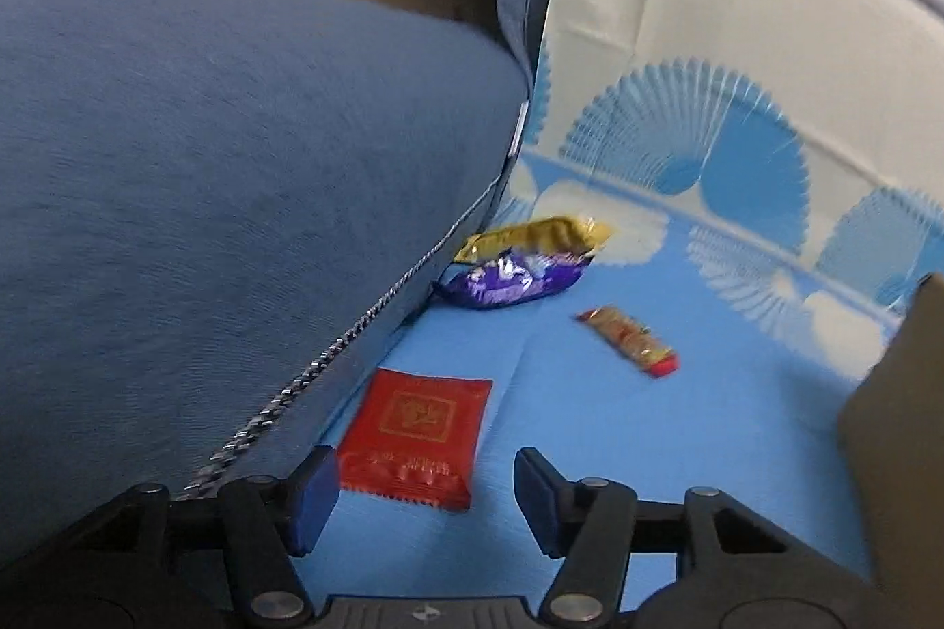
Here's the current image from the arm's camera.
Q1. depth of the gold wrapper at (x=533, y=235)
Roughly is fine.
A1. About 35 cm.

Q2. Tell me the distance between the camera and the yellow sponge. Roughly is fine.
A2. Not in view.

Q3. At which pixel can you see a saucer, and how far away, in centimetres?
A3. Not in frame.

Q4. Point to the small red-orange bar, then give the depth in centimetres.
A4. (x=626, y=342), 29 cm

